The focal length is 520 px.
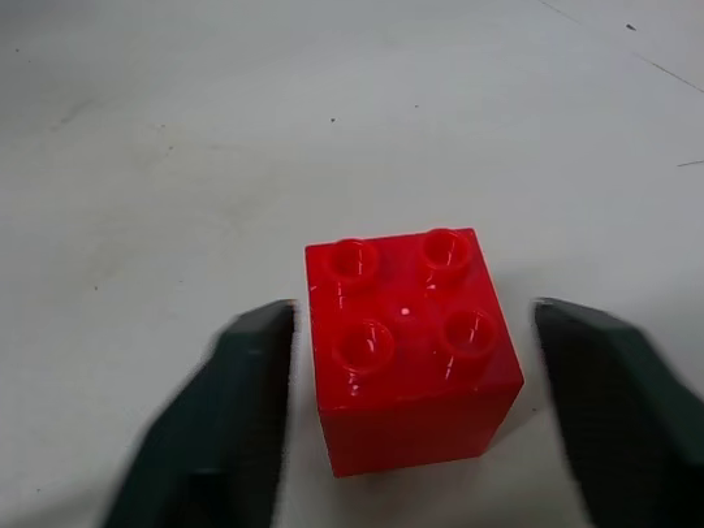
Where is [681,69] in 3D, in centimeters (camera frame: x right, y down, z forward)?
(12.3, -7.3, 18.5)

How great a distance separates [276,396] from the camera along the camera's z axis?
8.4 cm

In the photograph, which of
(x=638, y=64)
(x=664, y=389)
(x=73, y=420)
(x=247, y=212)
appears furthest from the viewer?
(x=638, y=64)

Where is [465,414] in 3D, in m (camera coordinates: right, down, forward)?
(0.020, 0.026, 0.090)

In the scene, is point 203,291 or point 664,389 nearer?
point 664,389

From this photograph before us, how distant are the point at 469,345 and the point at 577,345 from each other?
17mm

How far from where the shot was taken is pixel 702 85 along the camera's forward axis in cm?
18.0

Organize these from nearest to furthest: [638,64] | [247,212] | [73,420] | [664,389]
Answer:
[664,389], [73,420], [247,212], [638,64]

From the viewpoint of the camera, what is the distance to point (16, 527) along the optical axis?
9.9cm

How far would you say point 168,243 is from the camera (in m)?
0.138

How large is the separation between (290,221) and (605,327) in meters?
0.088

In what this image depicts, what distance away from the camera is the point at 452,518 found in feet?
0.320

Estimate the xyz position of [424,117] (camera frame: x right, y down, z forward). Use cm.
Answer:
(2.4, -4.8, 16.6)

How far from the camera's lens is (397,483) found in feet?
0.333

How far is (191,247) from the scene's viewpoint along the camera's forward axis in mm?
137

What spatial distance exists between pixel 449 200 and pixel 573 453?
7.9 cm

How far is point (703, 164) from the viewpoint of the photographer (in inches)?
6.13

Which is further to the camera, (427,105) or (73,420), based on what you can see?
(427,105)

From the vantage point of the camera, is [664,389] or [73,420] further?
[73,420]

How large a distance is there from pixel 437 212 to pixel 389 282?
0.054m

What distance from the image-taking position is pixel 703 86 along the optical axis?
17.9 centimetres

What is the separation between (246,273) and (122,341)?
3.3cm

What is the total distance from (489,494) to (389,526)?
20 mm
